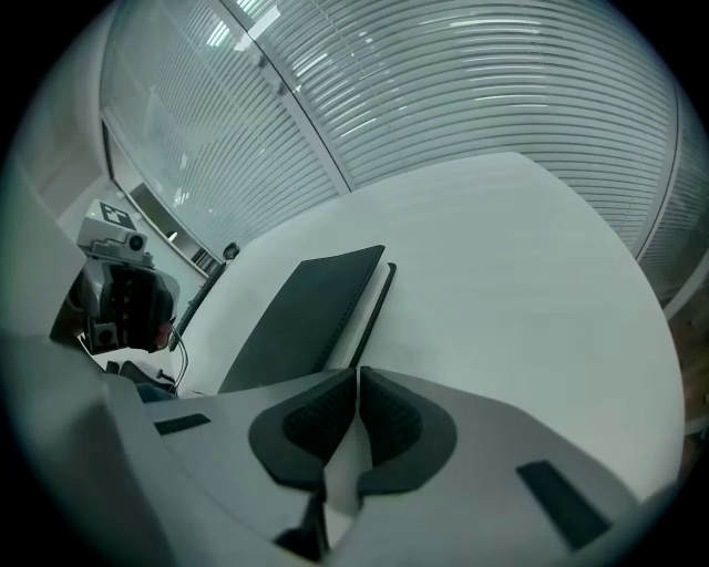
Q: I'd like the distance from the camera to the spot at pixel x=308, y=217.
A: 44.4 centimetres
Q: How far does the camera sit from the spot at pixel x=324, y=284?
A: 18.0 centimetres
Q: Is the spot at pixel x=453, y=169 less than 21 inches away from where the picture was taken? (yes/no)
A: yes
